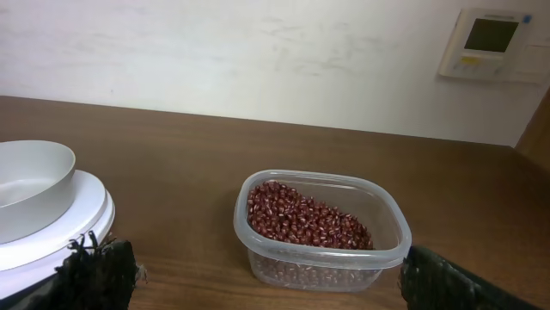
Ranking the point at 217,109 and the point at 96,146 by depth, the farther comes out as the point at 217,109.
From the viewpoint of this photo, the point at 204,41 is 22 in away.
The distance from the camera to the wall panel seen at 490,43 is 21 in.
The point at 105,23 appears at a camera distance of 21 in.
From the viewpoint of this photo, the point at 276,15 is 21 in away.
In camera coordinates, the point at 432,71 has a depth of 22 in.
